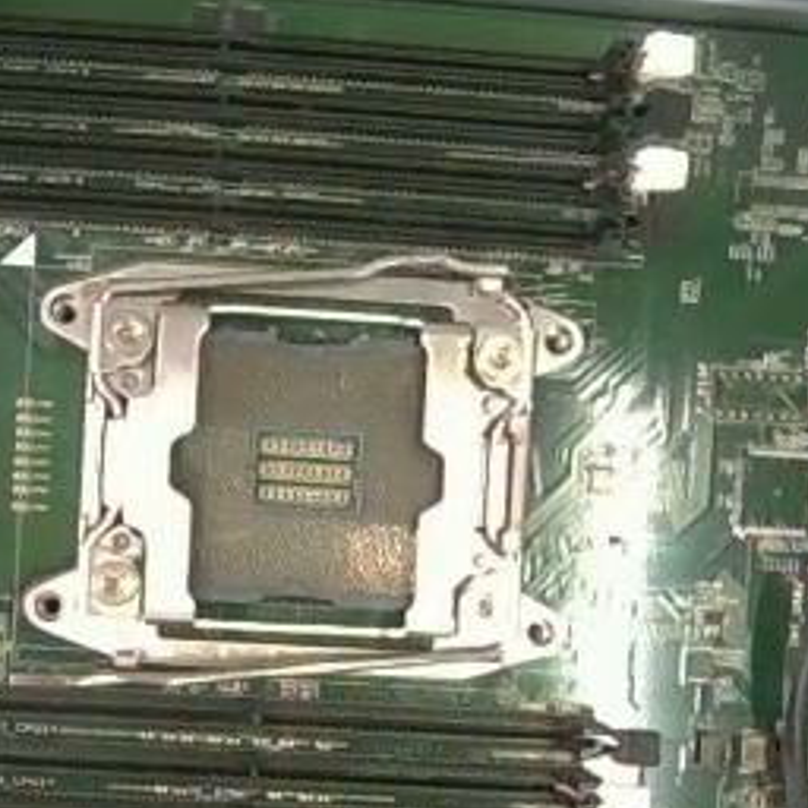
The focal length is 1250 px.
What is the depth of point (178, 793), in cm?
23.9
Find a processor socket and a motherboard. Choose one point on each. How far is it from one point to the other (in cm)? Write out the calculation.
Processor socket: pixel (301, 433), depth: about 23.6 cm
Motherboard: pixel (190, 481), depth: about 23.6 cm
Offset across the image: about 2.3 cm
Depth offset = 23.6 - 23.6 = 0.0 cm
Straight-line distance = sqrt(offset across the image^2 + depth offset^2) = sqrt(2.3^2 + 0.0^2) = 2.3 cm
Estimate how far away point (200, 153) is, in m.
0.235
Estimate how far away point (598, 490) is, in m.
0.241
